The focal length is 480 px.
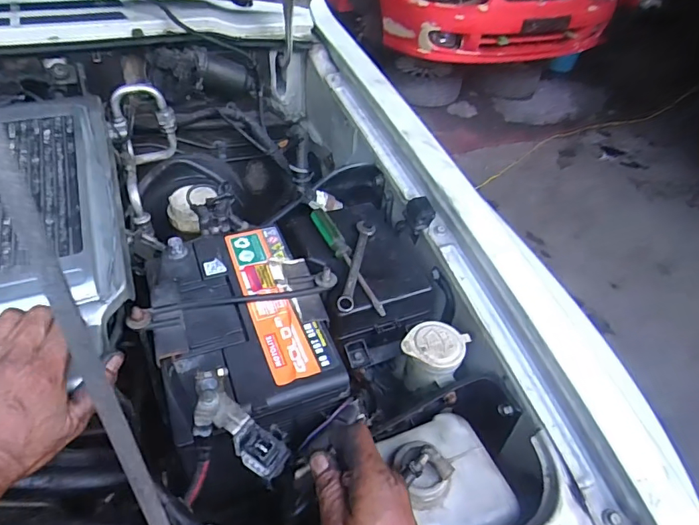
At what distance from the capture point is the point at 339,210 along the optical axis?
0.644 m

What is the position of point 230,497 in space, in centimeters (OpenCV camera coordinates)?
(-13.5, 26.7, 54.8)

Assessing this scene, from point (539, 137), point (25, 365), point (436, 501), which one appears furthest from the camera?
point (539, 137)

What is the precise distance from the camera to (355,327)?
53.7 cm

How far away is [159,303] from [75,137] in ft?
0.809

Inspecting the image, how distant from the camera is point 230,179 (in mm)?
913

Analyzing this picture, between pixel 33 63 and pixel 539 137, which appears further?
pixel 539 137

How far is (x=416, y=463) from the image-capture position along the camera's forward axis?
0.418 metres

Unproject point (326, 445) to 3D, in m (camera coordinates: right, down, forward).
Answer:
(-0.019, 0.147, 0.387)

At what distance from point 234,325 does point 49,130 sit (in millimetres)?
346

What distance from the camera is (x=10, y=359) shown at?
362 mm

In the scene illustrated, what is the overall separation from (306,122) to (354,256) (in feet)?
1.450

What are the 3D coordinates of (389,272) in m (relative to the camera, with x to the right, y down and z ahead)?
(0.047, 0.011, 0.562)

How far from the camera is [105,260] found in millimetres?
472

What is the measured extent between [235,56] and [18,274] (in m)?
0.506

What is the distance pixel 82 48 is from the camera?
69.2 cm

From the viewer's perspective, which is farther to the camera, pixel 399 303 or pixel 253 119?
pixel 253 119

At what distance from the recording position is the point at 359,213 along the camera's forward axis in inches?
25.18

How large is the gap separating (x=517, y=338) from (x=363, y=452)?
227mm

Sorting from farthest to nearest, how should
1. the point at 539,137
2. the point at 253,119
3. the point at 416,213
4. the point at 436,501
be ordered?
the point at 539,137 > the point at 253,119 > the point at 416,213 > the point at 436,501

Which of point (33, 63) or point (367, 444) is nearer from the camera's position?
point (367, 444)

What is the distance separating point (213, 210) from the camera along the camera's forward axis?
2.203ft

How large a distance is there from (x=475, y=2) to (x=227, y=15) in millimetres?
2105
